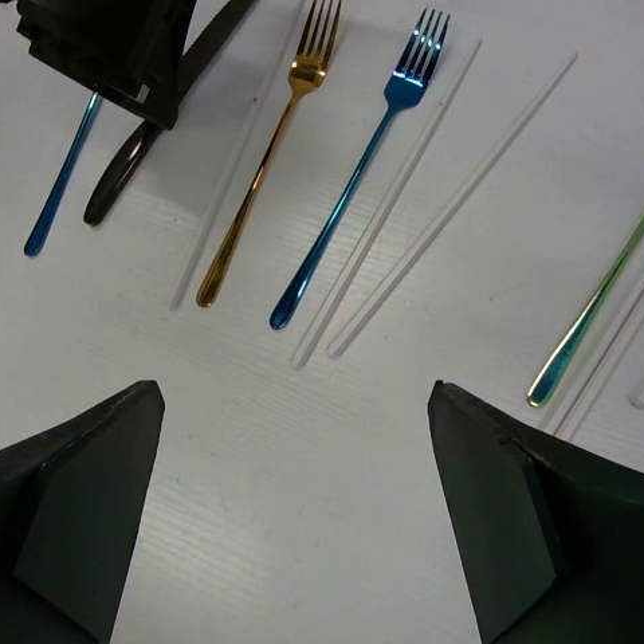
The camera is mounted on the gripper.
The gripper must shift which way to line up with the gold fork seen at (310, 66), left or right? right
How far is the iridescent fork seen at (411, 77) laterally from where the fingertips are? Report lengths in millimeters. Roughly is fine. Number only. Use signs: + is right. 72
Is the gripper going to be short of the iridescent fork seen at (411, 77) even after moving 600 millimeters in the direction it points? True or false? false
